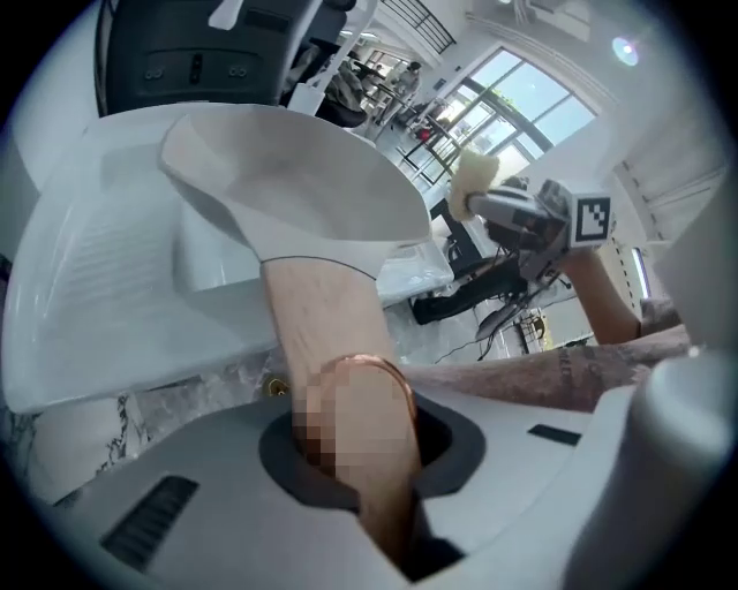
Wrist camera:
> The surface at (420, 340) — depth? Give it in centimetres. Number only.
140.7
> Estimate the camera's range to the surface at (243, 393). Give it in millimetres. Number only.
635
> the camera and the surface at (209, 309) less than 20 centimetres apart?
yes
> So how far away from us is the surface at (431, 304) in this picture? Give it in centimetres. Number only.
137.4
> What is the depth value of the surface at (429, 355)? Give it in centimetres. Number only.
140.8
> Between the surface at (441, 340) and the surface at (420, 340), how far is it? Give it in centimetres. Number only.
31.0
